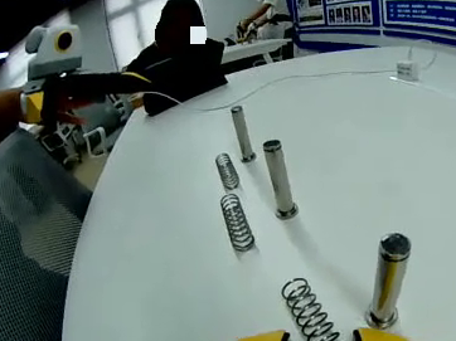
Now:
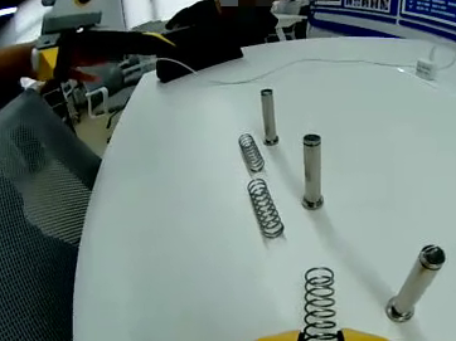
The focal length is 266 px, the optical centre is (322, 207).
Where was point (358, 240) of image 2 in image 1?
[334, 245]
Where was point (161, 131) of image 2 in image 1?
[147, 161]
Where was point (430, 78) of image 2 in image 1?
[412, 78]
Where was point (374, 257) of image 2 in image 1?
[352, 260]
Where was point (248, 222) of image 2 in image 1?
[222, 237]
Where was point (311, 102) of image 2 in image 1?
[290, 117]
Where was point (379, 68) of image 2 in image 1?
[360, 77]
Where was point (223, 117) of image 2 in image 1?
[205, 142]
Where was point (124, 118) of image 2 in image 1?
[114, 153]
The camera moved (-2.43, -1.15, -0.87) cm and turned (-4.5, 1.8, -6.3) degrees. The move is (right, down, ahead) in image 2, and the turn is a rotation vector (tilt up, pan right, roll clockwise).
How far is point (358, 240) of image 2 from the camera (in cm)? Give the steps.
In image 1: (334, 245)
Lens distortion: small
With the camera's turn undone = (334, 245) rotated by (4.5, -1.8, 6.3) degrees = (323, 225)
Parallax in x = 323 − 358 = -35 px
Pixels from centre = 323 − 322 = 1 px
Depth = (focal length × move right − pixels from centre × move ahead) / parallax = (266 × (-2.43) − 1 × (-0.87)) / (-35) = (-646.38 − (-0.87)) / (-35) = -645.51 / (-35) = 18.4 cm
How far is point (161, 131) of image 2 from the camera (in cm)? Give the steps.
In image 1: (147, 161)
Lens distortion: too large to triangulate
Depth by eye ≈ 30.2 cm
